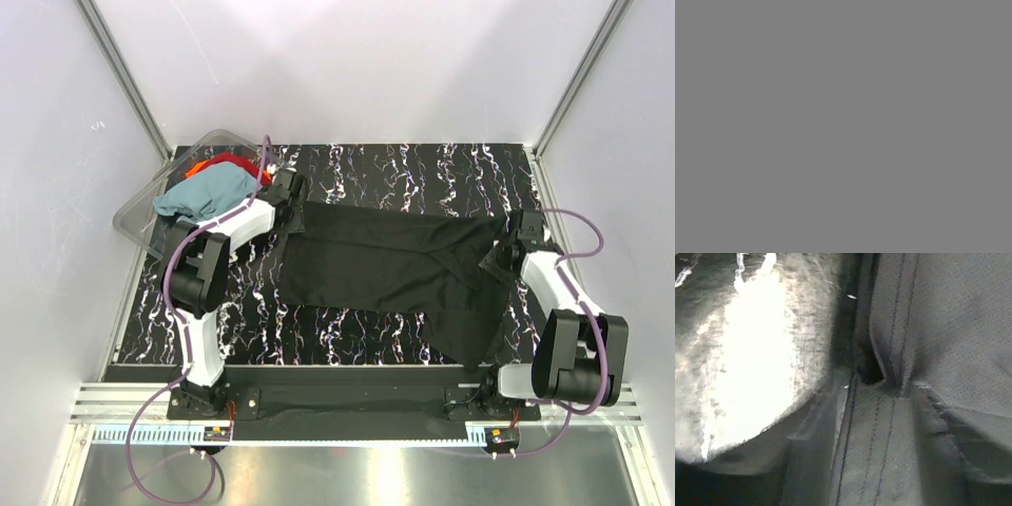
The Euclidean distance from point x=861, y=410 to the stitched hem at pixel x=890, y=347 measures 0.032 m.
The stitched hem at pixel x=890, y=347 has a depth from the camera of 0.159 m.
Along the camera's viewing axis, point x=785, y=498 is 0.075 m out.
